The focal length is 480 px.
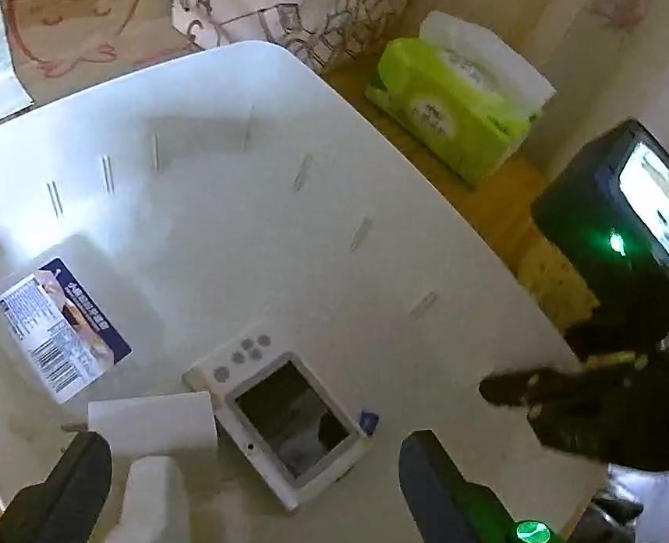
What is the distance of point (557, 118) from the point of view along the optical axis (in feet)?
1.351

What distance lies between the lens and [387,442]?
26.1cm

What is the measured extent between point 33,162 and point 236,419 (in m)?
0.179

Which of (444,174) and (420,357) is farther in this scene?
(444,174)

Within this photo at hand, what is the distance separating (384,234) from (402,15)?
0.939 ft

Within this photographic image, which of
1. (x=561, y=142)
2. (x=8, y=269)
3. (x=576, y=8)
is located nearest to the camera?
(x=8, y=269)

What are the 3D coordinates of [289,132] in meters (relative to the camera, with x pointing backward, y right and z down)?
(-0.311, -0.028, -0.093)

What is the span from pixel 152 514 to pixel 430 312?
194 mm

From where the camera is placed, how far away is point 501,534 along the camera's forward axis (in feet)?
0.239

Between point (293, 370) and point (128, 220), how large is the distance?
145 millimetres

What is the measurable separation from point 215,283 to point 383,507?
16.2 centimetres

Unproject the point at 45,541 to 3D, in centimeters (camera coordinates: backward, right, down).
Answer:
(-6.3, -4.9, 4.7)

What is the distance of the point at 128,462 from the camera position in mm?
175

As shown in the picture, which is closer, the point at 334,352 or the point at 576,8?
the point at 334,352

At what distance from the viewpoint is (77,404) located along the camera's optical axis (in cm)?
19.4

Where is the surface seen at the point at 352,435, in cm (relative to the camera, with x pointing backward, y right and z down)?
(-23.2, 1.1, 8.2)

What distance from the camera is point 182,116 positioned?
284 mm

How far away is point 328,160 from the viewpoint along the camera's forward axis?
30.1cm

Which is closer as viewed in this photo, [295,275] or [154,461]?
[154,461]

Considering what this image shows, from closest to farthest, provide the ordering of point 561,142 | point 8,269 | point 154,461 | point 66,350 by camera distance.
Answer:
1. point 154,461
2. point 66,350
3. point 8,269
4. point 561,142

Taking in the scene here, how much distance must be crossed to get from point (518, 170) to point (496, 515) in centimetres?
42.3

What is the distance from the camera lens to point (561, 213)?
156mm

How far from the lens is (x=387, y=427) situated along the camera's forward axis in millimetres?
266
